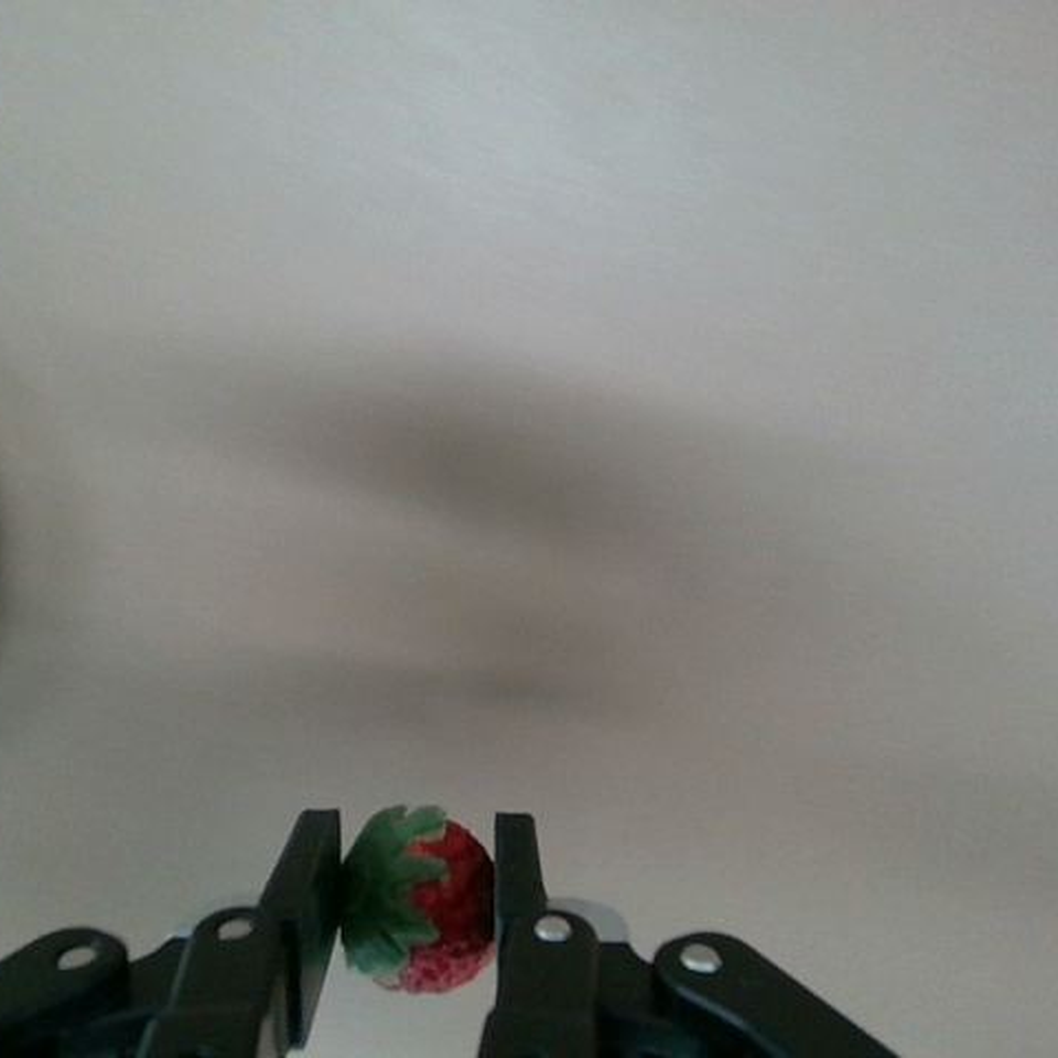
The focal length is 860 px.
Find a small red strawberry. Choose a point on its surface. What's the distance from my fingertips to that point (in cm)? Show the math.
Where the fingertips would meet: pixel (413, 861), depth ≈ 16.4 cm
Small red strawberry: pixel (419, 876), depth ≈ 14.1 cm
Ahead = object depth − fingertip depth = 14.1 − 16.4 = -2.3 cm
Right of the fingertips ≈ 0.2 cm
Down from the fingertips ≈ -0.6 cm
Straight-line distance = √(ahead² + right² + down²) = √((-2.3)² + 0.2² + (-0.6)²) = 2.4 cm
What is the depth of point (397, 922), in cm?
13.9
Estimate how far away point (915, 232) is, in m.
0.240
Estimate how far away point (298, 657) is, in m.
0.289
